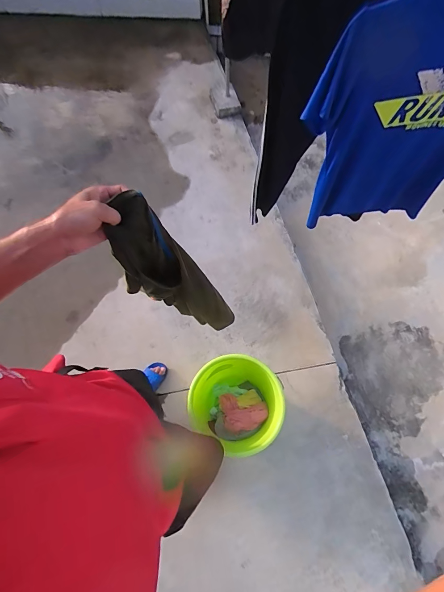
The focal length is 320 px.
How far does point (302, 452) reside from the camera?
1.400m

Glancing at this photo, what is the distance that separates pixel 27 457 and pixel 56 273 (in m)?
1.510

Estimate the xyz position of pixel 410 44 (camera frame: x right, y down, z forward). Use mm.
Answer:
(309, -414, 526)

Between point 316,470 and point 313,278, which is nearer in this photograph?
point 316,470

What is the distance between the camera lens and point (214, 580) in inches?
50.27

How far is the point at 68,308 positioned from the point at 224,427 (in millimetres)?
950

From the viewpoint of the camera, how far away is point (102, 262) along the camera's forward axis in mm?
1645

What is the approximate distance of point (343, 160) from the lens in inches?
30.13

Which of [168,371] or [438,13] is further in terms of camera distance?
[168,371]

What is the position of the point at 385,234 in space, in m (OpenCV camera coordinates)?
(1.037, -0.392, 2.028)

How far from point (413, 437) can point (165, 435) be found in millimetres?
1587

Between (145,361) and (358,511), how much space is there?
3.759 ft

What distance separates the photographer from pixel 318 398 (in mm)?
1527

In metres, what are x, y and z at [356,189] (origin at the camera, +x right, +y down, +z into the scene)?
(0.364, -0.288, 0.868)

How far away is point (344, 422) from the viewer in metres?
1.479

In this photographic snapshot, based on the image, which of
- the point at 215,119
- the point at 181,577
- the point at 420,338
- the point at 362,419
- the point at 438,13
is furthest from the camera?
the point at 215,119

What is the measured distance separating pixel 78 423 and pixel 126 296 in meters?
1.383

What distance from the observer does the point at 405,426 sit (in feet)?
5.493

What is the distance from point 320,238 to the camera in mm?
2021

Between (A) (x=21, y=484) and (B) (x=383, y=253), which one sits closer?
(A) (x=21, y=484)

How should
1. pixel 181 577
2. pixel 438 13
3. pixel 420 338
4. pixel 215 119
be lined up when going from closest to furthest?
pixel 438 13
pixel 181 577
pixel 420 338
pixel 215 119

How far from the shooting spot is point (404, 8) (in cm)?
47.4

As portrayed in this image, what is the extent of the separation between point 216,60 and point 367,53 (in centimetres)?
214.3
